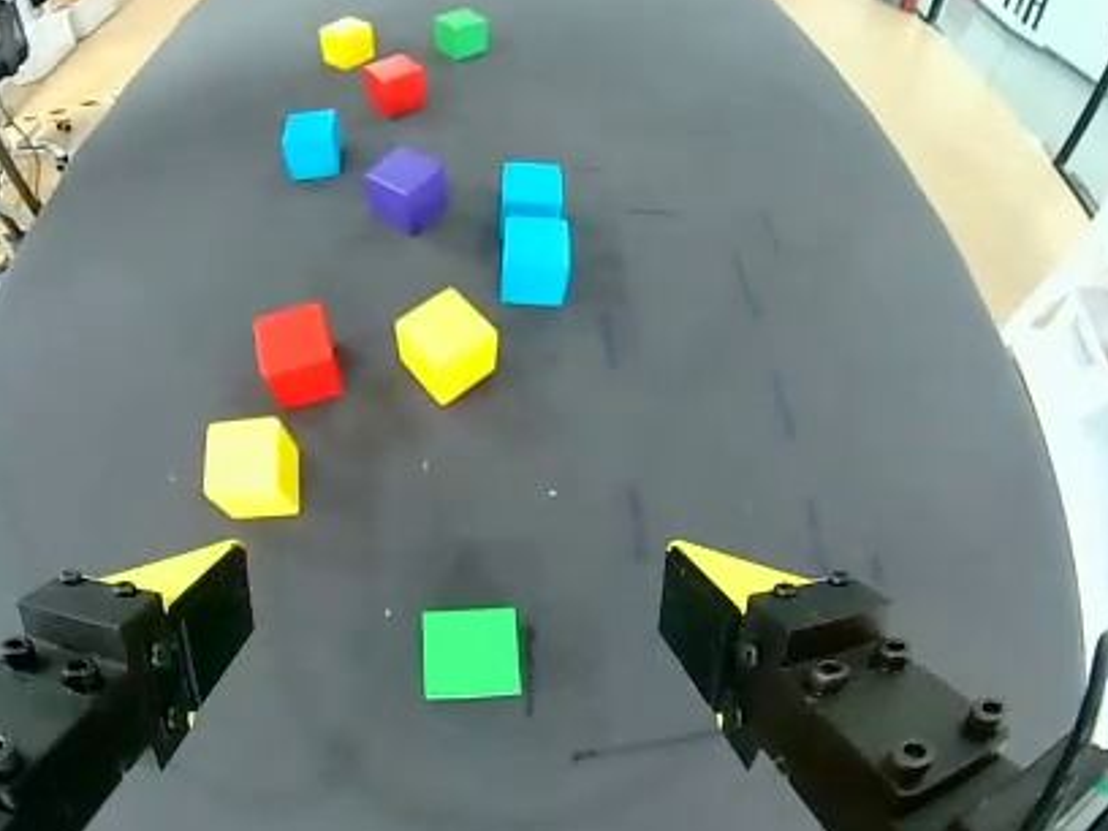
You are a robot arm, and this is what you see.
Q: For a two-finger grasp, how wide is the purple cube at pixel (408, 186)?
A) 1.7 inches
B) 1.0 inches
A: A
